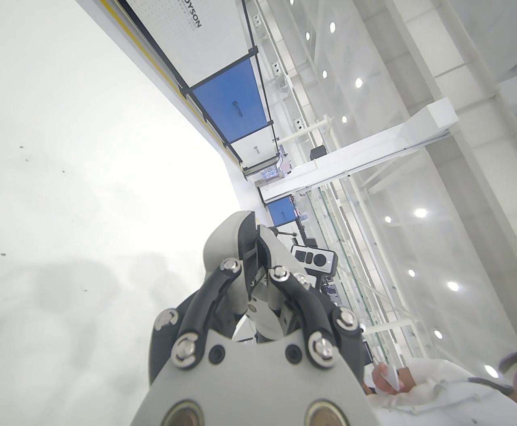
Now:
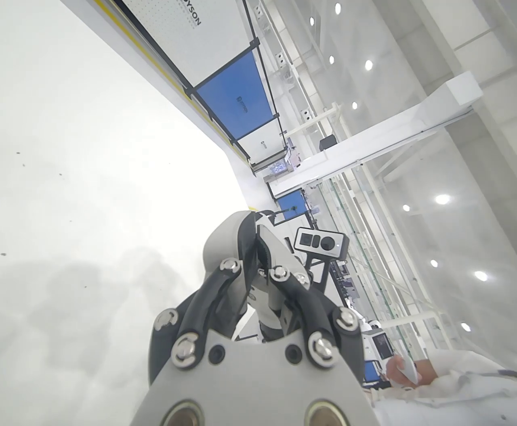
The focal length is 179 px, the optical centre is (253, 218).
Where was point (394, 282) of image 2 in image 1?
[375, 290]
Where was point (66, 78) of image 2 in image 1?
[71, 70]
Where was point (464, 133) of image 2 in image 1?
[441, 153]
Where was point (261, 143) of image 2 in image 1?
[254, 147]
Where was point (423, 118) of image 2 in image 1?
[405, 136]
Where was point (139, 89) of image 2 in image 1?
[142, 87]
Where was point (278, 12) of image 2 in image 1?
[276, 24]
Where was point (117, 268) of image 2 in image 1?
[116, 270]
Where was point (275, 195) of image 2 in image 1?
[265, 200]
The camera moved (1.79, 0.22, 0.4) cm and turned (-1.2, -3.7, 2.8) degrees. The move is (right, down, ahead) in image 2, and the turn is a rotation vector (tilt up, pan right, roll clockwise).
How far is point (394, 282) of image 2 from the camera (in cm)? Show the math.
Same point in image 1: (375, 290)
Lens distortion: small
With the camera's turn undone = (375, 290) rotated by (1.2, 3.7, -2.8) degrees = (395, 283)
Shift in x = 395 − 394 = 1 px, too small to triangulate
Depth by eye ≈ 435.8 cm
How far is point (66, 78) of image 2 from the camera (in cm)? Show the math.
Same point in image 1: (71, 70)
Lens distortion: small
With the camera's turn undone = (71, 70) rotated by (1.2, 3.7, -2.8) degrees = (84, 81)
Shift in x = 84 − 66 = 18 px
Pixels from centre = 84 − 253 = -169 px
Depth = (focal length × move right − pixels from centre × move ahead) / shift = (179 × 1.79 − (-169) × 0.4) / 18 = (320.41 − (-67.6)) / 18 = 388.01 / 18 = 21.6 cm
